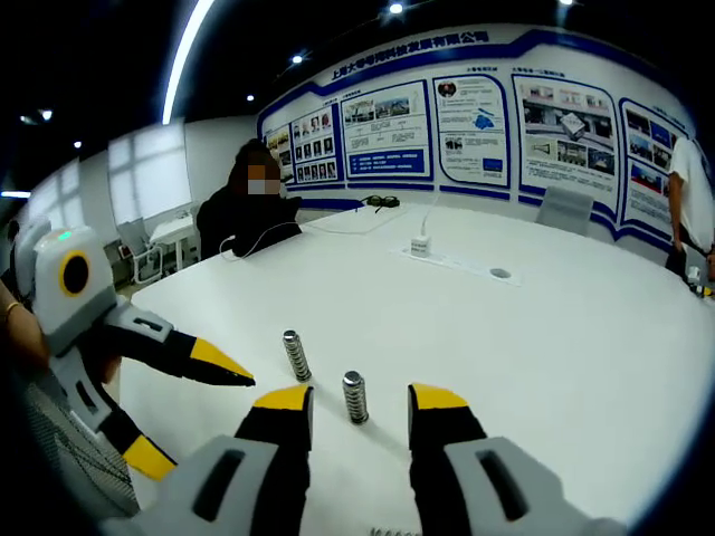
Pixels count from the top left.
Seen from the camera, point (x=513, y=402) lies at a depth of 15.9 centimetres.
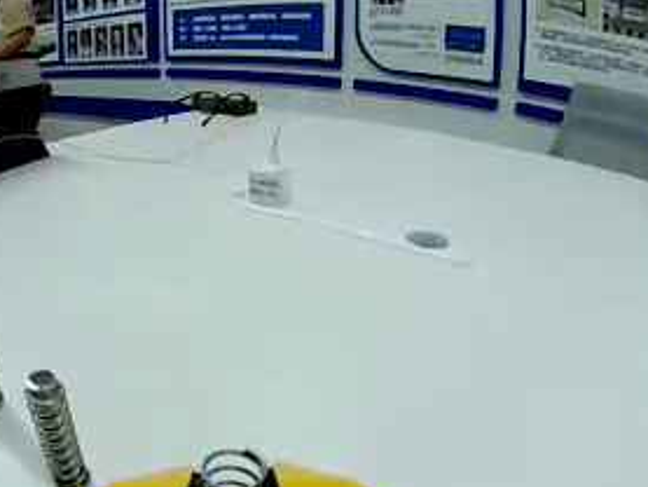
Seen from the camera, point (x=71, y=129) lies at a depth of 355.1 centimetres.
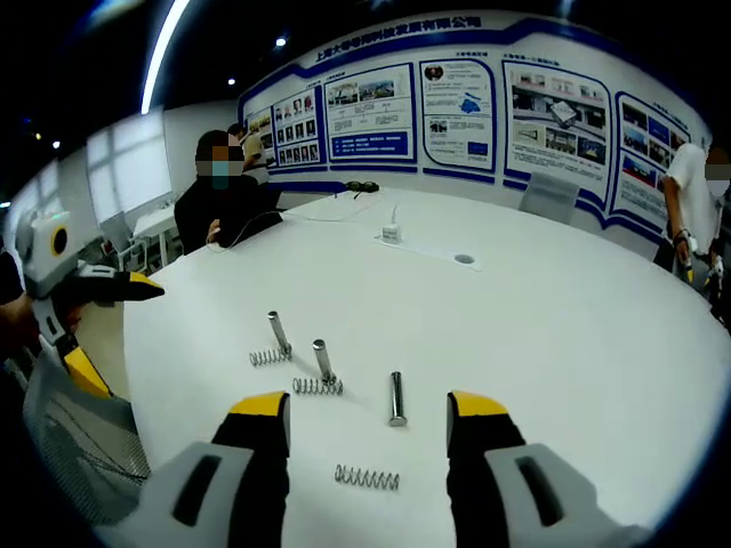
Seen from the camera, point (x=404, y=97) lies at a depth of 178.5 centimetres.
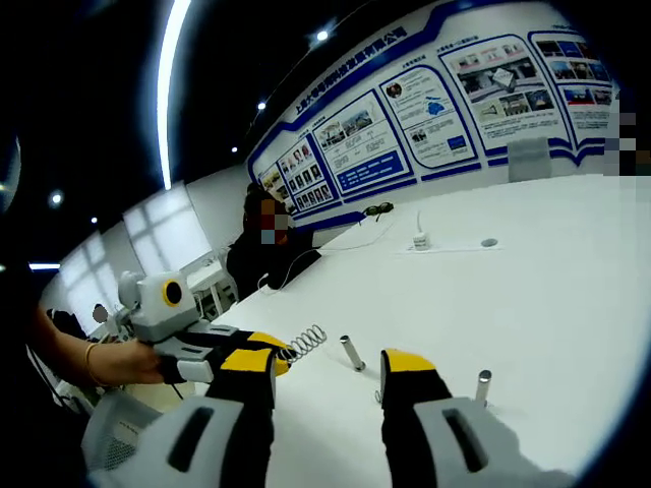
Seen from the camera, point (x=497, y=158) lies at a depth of 136.5 centimetres.
